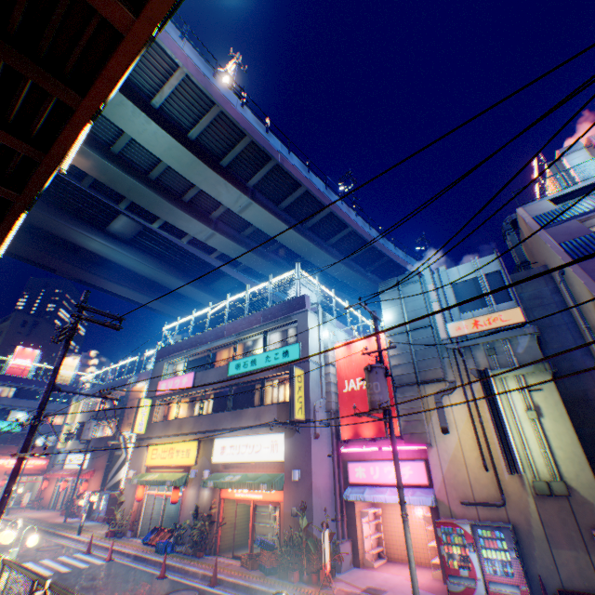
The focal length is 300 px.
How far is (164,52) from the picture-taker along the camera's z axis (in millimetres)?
17391

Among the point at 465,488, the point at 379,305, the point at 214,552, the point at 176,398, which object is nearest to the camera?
the point at 465,488

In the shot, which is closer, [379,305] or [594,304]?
[594,304]

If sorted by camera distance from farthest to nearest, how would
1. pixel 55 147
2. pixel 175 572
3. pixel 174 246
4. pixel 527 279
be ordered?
pixel 174 246, pixel 175 572, pixel 55 147, pixel 527 279

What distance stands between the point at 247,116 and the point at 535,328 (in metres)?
22.0

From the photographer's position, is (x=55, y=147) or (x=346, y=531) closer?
(x=55, y=147)

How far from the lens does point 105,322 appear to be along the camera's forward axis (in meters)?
12.0

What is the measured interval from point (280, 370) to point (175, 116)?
60.3 ft

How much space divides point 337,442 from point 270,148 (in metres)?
20.9

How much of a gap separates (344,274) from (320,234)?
6.10m

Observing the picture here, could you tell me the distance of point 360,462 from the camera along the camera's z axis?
14.3 m

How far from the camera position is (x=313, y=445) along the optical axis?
13.9 metres

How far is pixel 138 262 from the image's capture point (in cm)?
3406

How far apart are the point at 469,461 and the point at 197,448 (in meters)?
14.9

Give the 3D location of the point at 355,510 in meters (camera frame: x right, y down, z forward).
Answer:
(2.70, 9.92, 13.84)

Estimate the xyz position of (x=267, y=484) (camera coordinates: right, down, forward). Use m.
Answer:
(-1.37, 8.52, 13.53)

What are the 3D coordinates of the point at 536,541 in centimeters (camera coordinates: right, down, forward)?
(776, 791, 965)

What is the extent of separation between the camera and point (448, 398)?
1277 centimetres

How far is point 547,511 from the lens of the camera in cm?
977

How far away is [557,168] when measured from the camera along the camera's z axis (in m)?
17.8

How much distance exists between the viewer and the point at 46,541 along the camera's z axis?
18828mm

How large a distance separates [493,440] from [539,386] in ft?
8.73
